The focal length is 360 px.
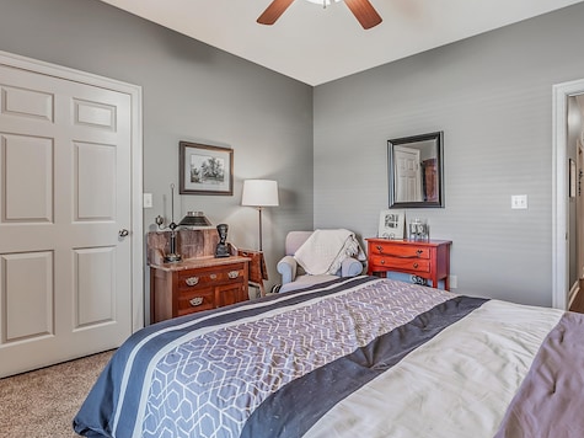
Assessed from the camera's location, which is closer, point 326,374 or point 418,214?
point 326,374

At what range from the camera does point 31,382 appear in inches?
93.6

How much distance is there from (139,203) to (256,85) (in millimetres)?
1809

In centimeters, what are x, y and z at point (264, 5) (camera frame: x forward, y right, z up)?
(279, -20, 163)

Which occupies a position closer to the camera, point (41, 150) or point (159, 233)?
point (41, 150)

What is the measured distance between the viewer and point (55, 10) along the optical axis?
260 cm

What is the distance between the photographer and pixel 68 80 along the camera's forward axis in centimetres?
266

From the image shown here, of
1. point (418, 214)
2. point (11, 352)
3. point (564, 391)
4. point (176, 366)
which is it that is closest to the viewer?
point (564, 391)

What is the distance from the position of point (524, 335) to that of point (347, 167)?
10.2 feet

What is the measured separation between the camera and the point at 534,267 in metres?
2.93

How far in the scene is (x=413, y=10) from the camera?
2813 mm

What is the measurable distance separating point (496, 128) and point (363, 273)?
1777mm

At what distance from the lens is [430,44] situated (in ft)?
11.2

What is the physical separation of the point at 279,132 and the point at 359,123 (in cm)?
92

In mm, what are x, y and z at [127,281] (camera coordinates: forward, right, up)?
(2966, -1319, -500)

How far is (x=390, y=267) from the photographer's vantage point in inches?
136

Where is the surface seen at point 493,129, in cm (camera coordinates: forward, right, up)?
(314, 178, 79)

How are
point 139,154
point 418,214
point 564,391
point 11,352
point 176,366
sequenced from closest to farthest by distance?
point 564,391
point 176,366
point 11,352
point 139,154
point 418,214

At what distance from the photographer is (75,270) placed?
2.72m

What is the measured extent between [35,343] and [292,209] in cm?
268

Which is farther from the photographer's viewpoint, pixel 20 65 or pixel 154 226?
pixel 154 226

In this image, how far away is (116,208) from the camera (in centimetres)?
292

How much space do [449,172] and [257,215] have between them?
199 centimetres
